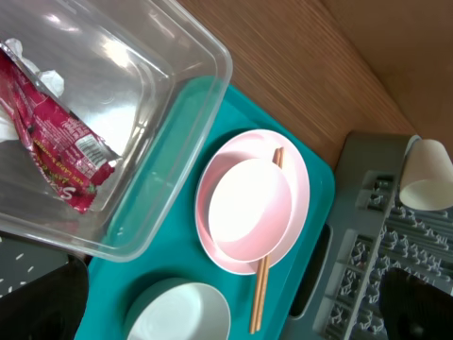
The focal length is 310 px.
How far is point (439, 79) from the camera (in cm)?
49.5
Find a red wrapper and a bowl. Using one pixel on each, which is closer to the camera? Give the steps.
Red wrapper: pixel (69, 150), depth ≈ 26.4 cm
Bowl: pixel (251, 199), depth ≈ 40.2 cm
Comparison: 26.4 < 40.2
Answer: red wrapper
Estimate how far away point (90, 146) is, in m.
0.274
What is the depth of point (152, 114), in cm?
31.8
